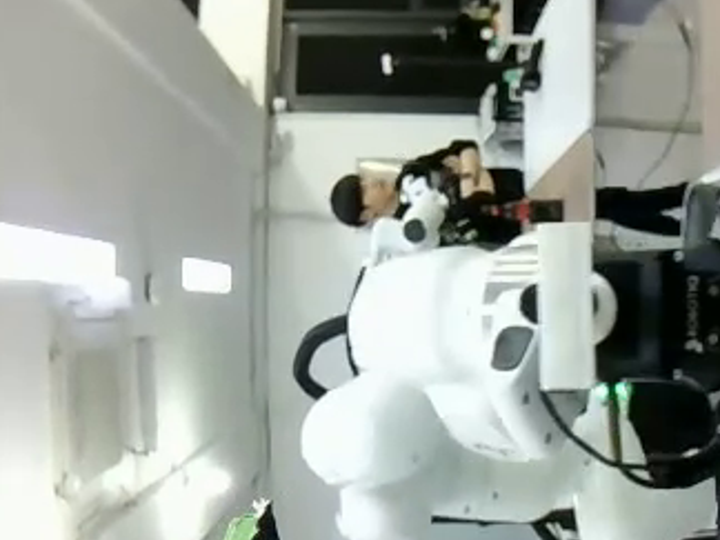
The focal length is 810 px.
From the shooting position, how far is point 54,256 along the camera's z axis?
2.882m

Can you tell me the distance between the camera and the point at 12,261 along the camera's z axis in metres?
2.545

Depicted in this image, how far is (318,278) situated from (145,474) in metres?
2.769

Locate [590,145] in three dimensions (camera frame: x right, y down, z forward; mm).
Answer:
(608, -339, 2089)

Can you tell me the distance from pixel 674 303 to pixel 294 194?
6.041 metres

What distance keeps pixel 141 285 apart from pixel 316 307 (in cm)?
256.6

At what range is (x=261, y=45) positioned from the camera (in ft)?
20.283

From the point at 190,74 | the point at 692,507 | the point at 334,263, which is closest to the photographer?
the point at 692,507

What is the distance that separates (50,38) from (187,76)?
1751mm

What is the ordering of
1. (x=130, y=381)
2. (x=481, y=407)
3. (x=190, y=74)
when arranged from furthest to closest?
(x=190, y=74)
(x=130, y=381)
(x=481, y=407)

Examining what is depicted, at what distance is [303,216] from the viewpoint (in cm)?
635.1

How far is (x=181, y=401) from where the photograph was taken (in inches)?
171.47

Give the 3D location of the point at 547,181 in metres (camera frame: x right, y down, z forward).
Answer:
(0.607, -0.295, 2.584)

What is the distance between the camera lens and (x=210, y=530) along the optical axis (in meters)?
4.568

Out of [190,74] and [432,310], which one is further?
[190,74]

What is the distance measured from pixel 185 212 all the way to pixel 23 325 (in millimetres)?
1993

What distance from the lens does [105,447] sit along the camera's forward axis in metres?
3.291

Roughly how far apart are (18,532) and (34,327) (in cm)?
70.3

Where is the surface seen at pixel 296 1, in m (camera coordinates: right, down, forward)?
(-0.574, -2.275, 6.621)

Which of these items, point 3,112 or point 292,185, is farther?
point 292,185

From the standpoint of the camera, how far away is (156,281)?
4051 mm

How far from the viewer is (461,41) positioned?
21.208 feet
